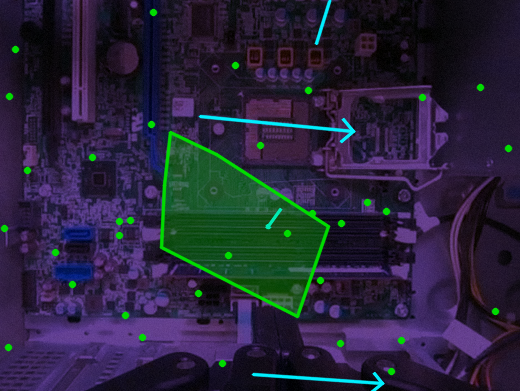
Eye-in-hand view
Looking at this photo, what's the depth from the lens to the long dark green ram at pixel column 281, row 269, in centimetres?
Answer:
about 26.0 cm
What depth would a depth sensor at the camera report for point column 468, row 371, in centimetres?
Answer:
about 25.7 cm
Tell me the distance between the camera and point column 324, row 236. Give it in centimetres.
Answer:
about 27.3 cm
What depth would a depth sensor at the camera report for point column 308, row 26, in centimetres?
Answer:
about 27.0 cm
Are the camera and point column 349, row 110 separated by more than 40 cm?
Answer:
no
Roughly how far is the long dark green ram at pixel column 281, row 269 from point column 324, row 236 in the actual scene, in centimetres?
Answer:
about 3.5 cm
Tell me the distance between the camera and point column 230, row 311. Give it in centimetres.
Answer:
about 27.9 cm
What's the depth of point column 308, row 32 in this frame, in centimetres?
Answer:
about 26.9 cm
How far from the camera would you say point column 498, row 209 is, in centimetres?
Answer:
about 29.1 cm
